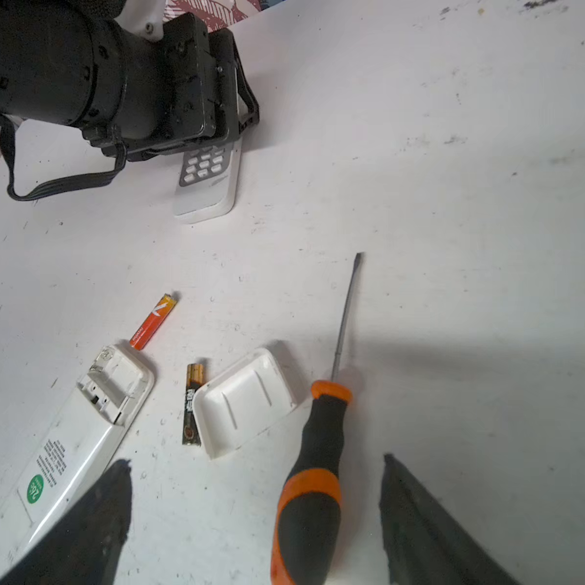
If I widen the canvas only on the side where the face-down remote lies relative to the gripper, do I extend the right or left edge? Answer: left
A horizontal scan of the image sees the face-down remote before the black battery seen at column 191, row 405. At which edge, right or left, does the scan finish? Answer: right
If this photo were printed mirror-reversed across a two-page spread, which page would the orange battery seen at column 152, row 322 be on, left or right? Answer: right
